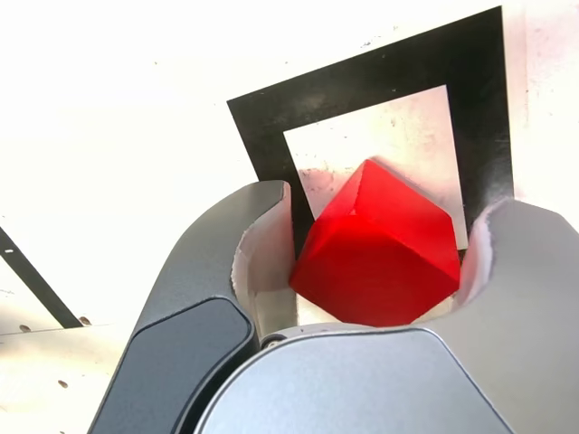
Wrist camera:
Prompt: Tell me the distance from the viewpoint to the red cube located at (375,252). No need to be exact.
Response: 0.11 m

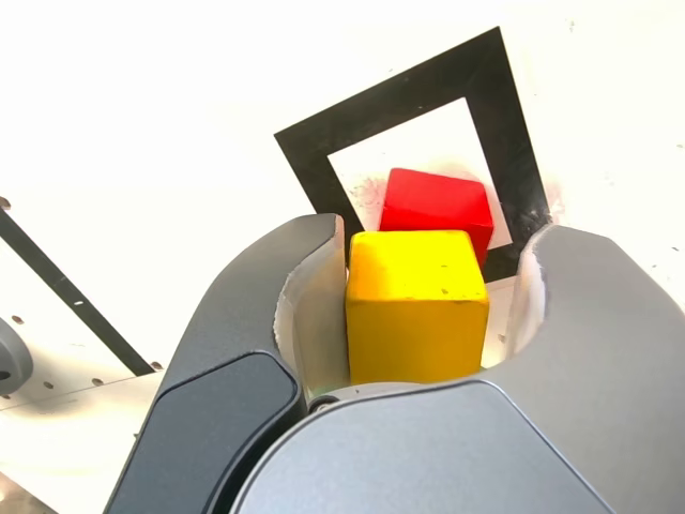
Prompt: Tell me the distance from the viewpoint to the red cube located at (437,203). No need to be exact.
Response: 0.16 m

